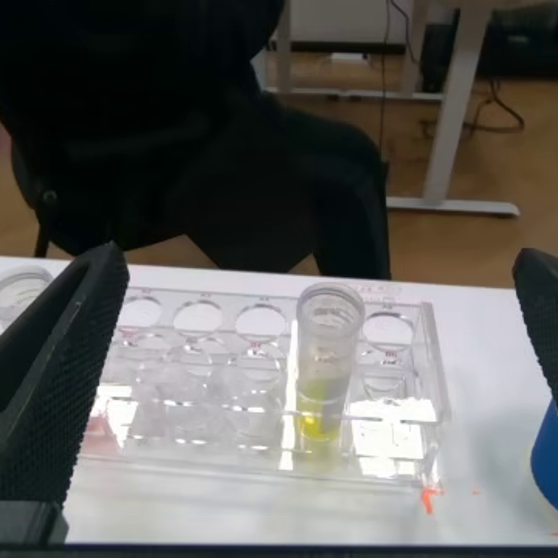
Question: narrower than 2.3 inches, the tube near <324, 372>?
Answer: Yes.

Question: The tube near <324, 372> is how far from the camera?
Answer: 23.9 centimeters.

